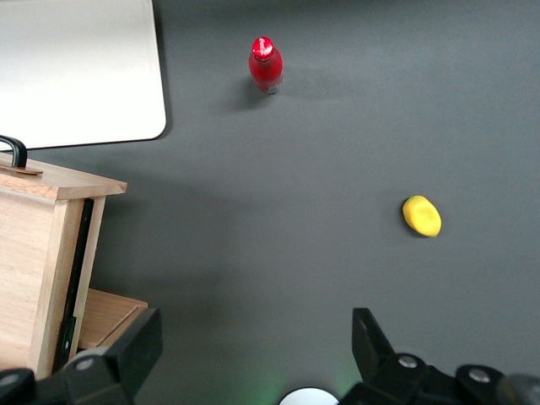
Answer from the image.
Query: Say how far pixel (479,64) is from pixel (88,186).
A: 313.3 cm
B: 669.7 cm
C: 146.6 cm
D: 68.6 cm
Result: D
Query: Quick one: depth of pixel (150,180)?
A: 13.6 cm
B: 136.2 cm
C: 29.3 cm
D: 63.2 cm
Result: D
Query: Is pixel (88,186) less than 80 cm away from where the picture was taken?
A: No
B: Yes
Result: B
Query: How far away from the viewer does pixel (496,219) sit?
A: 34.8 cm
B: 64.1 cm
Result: B
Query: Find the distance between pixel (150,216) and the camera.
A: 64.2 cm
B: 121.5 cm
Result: A
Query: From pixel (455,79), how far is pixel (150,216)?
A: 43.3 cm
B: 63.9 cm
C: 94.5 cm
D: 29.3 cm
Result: B
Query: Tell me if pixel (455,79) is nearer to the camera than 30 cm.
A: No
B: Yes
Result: A
